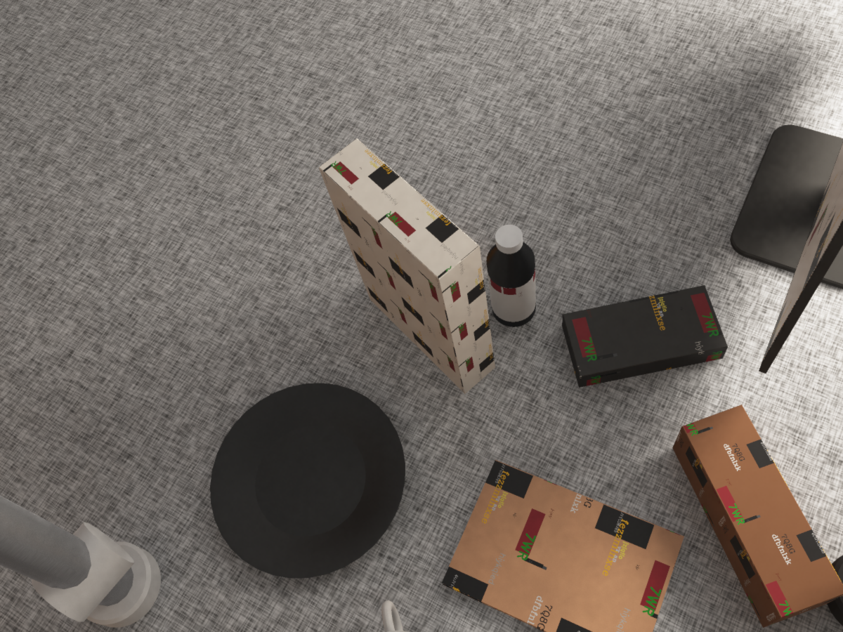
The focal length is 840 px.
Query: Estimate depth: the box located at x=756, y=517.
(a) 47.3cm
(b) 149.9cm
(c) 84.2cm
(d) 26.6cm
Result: c
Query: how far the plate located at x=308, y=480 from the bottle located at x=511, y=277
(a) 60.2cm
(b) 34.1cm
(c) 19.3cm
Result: b
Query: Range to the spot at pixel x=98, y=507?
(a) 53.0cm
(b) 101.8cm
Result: b
